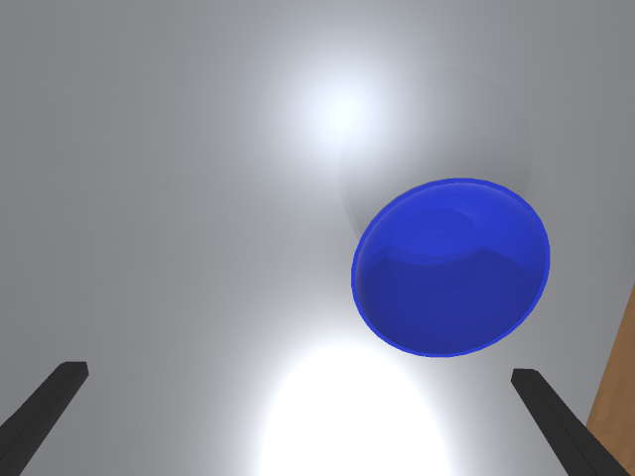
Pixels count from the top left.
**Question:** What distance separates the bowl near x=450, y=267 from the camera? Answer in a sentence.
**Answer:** The bowl near x=450, y=267 appears at a camera distance of 12.5 in.

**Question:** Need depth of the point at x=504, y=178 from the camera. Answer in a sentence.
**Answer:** From the lens, the point at x=504, y=178 is about 11.8 in away.

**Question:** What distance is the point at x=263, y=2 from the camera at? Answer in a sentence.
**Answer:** The camera sees the point at x=263, y=2 at a depth of 10.2 in.

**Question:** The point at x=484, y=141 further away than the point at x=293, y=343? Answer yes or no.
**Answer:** no

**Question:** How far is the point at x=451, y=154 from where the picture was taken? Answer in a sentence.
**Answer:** Measured from the camera, the point at x=451, y=154 is 11.5 in away.

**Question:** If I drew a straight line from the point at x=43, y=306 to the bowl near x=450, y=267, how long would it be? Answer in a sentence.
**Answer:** A straight line from the point at x=43, y=306 to the bowl near x=450, y=267 would be 11.9 in long.

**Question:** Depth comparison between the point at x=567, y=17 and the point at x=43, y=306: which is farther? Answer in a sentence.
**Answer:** Out of the point at x=567, y=17 and the point at x=43, y=306, the one further from the camera is the point at x=43, y=306.

